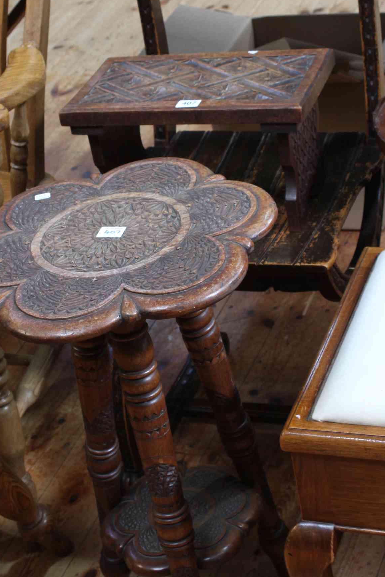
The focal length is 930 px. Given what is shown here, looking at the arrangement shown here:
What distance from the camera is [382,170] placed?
6.25ft

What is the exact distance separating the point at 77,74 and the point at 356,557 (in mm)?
2460

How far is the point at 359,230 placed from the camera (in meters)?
2.28

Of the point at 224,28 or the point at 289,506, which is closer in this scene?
the point at 289,506

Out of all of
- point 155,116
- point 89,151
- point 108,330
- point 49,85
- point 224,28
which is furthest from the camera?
point 49,85

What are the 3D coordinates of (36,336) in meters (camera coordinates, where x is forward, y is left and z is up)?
(1.08, 0.18, -0.06)

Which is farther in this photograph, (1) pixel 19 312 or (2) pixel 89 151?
(2) pixel 89 151

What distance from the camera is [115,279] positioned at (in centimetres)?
114

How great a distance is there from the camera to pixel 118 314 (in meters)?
1.08

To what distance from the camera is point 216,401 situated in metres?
1.41

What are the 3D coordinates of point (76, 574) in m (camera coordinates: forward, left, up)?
(1.68, 0.21, -0.51)

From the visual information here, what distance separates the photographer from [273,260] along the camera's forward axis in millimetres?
1605

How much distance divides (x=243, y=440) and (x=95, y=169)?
1544 mm

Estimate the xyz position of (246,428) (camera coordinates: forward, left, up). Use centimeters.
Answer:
(146, -8, -22)

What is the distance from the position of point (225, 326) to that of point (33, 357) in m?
0.49

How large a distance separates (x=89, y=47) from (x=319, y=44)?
5.02 feet

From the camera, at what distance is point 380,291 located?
1.28 meters

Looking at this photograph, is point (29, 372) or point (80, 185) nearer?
point (80, 185)

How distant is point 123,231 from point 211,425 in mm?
820

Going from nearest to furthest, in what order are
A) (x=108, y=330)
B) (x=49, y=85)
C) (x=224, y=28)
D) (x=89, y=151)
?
1. (x=108, y=330)
2. (x=224, y=28)
3. (x=89, y=151)
4. (x=49, y=85)

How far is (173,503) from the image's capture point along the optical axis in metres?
1.32

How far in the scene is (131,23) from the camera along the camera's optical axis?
13.1 feet

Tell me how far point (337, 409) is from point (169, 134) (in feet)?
3.84
